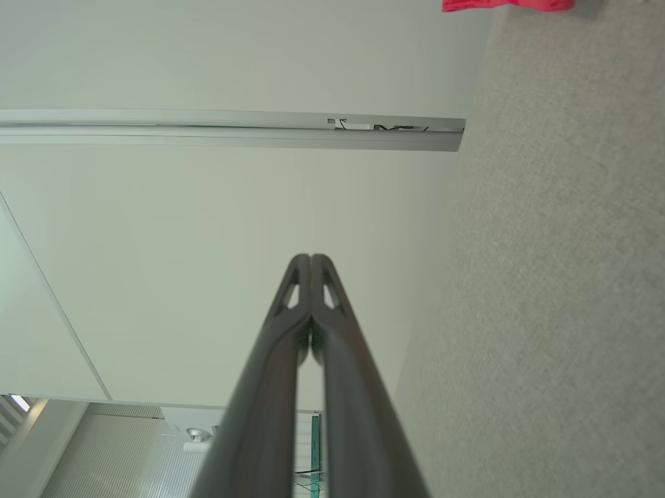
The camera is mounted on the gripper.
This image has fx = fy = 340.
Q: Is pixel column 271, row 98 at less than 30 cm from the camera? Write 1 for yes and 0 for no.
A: 0
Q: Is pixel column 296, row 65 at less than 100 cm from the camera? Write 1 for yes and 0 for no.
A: 1
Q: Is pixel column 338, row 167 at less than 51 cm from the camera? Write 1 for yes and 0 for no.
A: 0
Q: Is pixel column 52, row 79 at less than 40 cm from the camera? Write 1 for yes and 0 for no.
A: 0
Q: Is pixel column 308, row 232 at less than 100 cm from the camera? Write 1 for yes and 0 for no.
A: 1
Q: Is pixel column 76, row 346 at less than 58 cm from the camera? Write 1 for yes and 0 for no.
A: 0
